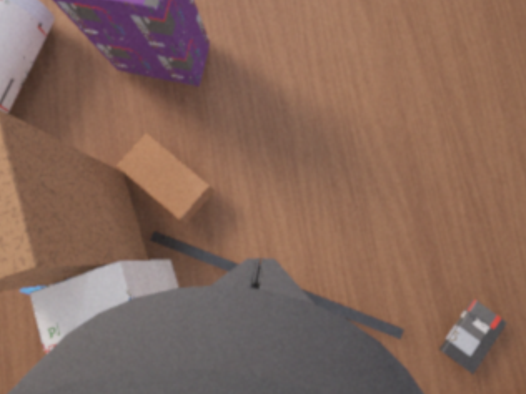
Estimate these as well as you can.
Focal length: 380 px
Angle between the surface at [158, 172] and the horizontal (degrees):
0
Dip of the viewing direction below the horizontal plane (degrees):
80
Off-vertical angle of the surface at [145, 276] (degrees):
0
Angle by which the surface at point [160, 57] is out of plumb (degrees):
0
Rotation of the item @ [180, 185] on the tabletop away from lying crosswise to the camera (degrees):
40
